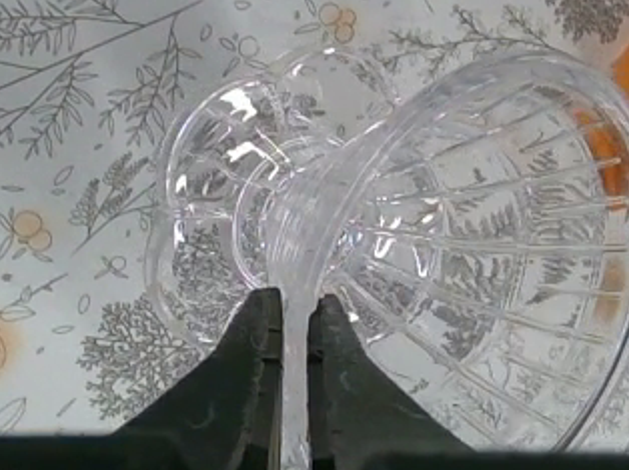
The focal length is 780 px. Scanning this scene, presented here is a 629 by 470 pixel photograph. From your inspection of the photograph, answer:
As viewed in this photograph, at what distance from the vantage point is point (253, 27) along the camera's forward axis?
0.985 feet

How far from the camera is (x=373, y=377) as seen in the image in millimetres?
100

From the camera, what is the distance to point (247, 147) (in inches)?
12.00

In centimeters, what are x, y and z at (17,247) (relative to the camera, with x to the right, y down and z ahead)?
(-10.8, 0.4, 28.3)

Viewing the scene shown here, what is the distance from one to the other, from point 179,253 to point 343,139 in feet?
0.27

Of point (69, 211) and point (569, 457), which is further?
point (69, 211)

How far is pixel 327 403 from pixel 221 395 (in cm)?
1.3

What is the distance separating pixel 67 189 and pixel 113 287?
42 millimetres

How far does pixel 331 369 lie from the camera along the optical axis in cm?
10.4

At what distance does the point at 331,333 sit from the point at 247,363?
1.8 centimetres

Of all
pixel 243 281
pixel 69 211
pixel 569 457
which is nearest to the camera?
pixel 569 457

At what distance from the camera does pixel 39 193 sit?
0.28m

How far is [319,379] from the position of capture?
10.1 centimetres

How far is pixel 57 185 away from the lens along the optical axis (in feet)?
0.93

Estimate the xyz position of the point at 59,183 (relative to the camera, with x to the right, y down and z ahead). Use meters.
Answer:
(-0.093, -0.019, 0.283)

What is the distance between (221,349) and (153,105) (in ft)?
0.65

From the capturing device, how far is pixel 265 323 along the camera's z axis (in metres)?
0.12

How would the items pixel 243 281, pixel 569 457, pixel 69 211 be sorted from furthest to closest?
pixel 243 281
pixel 69 211
pixel 569 457

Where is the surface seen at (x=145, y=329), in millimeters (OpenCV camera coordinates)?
(-67, 37, 309)

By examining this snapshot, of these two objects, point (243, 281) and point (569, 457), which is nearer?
point (569, 457)

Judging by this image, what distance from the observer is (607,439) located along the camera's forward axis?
42.7 cm

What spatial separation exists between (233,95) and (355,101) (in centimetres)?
5.3
